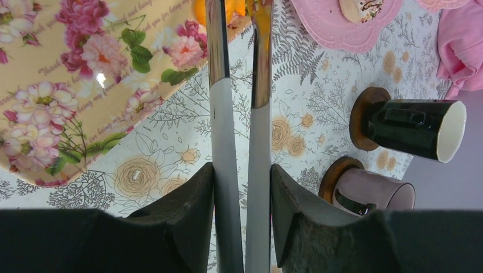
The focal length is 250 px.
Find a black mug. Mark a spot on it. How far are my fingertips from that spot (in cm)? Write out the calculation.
Where the fingertips would meet: at (242, 169), depth ≈ 14.9 cm
Black mug: at (410, 128), depth ≈ 32.5 cm
Ahead = object depth - fingertip depth = 32.5 - 14.9 = 17.6 cm
Right of the fingertips ≈ 22.3 cm
Down from the fingertips ≈ -3.3 cm
Distance = √(ahead² + right² + down²) = √(17.6² + 22.3² + (-3.3)²) = 28.6 cm
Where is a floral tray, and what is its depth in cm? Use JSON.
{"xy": [68, 85], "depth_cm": 18.9}
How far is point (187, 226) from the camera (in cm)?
7.1
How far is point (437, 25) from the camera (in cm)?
49.1
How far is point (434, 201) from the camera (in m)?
0.54
